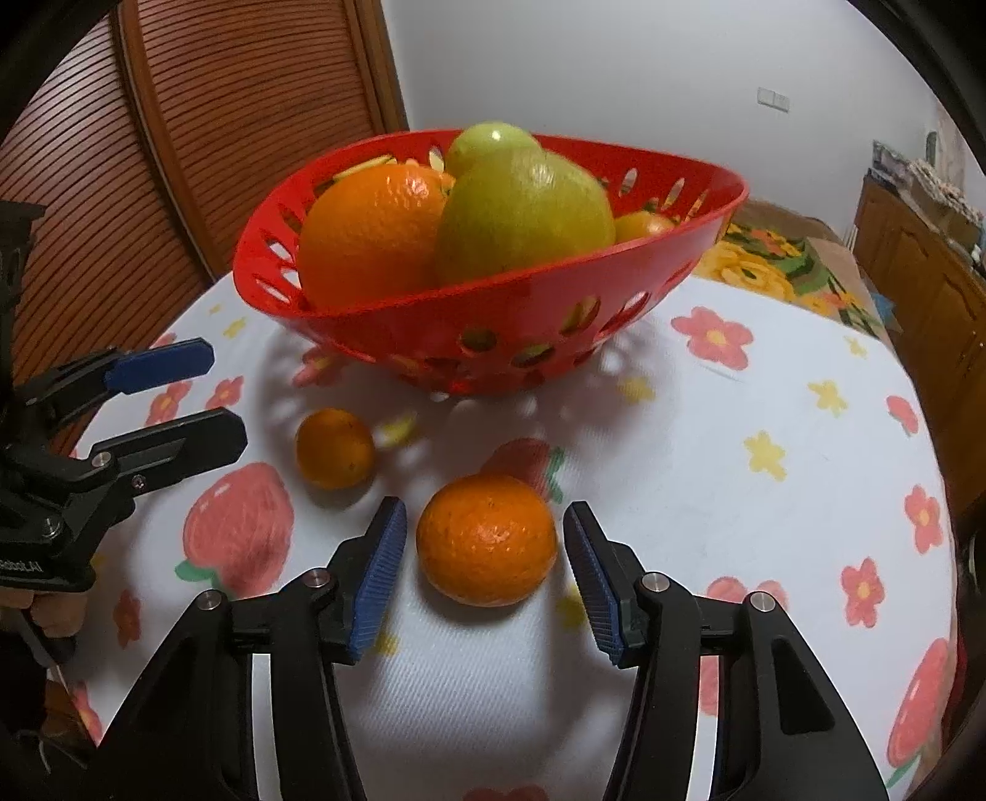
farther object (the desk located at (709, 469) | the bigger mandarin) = the desk
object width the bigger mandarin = 1.7 in
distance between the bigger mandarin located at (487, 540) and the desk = 4.2 in
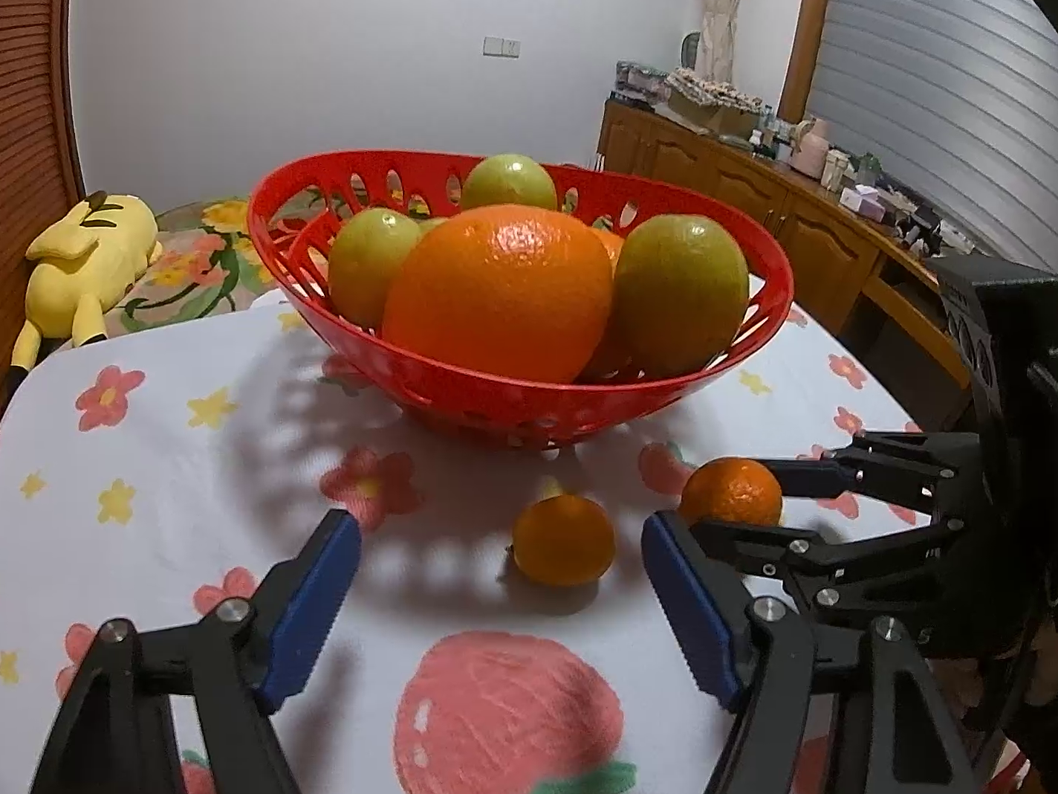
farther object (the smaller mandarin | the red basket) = the smaller mandarin
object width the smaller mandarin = 1.5 in
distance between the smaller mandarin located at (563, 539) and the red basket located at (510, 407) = 2.1 in
